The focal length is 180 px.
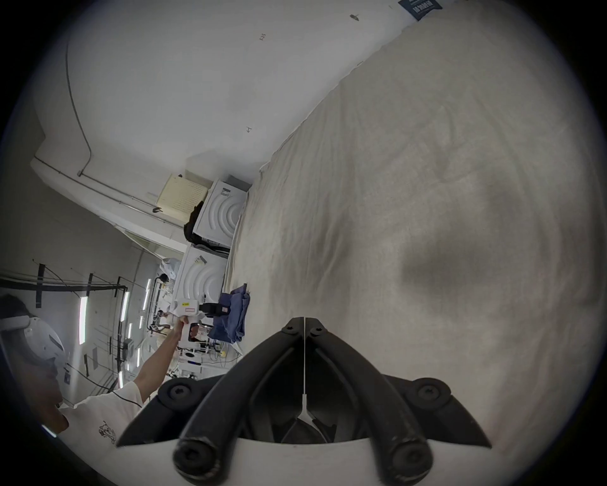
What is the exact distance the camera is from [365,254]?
8.61 inches

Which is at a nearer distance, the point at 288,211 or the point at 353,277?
the point at 353,277

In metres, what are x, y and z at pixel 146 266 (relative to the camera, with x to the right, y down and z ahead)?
(-4.942, 0.737, 4.235)

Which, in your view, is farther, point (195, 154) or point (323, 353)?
point (195, 154)

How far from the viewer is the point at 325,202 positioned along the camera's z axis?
337mm

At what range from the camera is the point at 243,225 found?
1046 millimetres

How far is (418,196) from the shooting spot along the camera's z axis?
0.172 m

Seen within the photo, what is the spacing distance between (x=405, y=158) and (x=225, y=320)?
2.341 ft

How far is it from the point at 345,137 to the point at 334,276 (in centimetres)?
30.5

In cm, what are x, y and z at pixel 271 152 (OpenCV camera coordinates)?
(-25.0, -69.4, 126.1)

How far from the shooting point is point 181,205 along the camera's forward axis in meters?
1.436

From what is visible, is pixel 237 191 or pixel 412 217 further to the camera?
pixel 237 191

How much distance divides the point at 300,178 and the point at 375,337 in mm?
448

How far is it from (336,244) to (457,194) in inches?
7.13

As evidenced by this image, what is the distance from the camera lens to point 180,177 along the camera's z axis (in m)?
1.471

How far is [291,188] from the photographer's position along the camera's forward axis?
52.9cm

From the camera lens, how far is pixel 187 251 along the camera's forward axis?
1.220 metres

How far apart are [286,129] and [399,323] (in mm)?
1227

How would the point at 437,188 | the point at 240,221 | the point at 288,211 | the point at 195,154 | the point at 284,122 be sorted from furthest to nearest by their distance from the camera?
the point at 195,154 > the point at 240,221 > the point at 284,122 > the point at 288,211 > the point at 437,188

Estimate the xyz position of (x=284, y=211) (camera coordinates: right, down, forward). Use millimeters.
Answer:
(-54, -90, 510)

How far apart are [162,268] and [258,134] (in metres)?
1.407

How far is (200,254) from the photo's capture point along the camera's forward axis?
4.165 ft

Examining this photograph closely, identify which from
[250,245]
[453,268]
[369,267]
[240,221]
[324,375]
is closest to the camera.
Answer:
[324,375]
